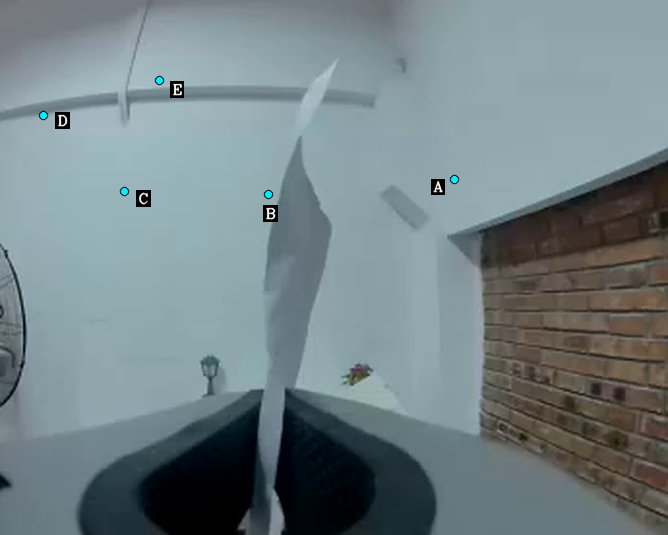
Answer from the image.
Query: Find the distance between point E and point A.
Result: 141.7 centimeters
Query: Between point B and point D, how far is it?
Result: 137.3 centimeters
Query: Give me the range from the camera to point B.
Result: 122.5 centimeters
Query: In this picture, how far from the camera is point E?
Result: 108.9 centimeters
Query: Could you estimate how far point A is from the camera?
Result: 113.7 centimeters
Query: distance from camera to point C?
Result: 106.8 centimeters
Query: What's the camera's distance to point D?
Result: 97.1 centimeters
